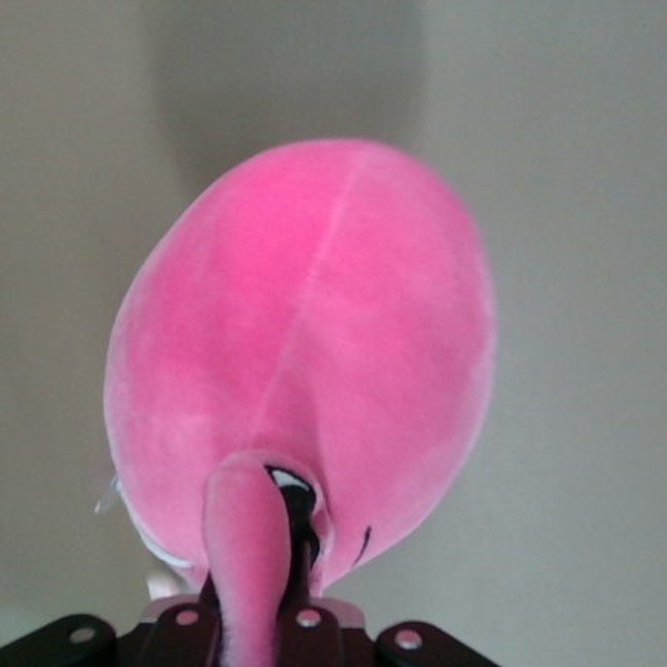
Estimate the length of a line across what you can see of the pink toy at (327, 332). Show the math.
True size ≈ 21.5 cm
Endpoints: (162, 558), (440, 179)
Size in the image = √((440 - 162)² + (558 - 179)²) = 470 px
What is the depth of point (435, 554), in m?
0.544
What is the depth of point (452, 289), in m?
0.259
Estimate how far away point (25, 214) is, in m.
0.451
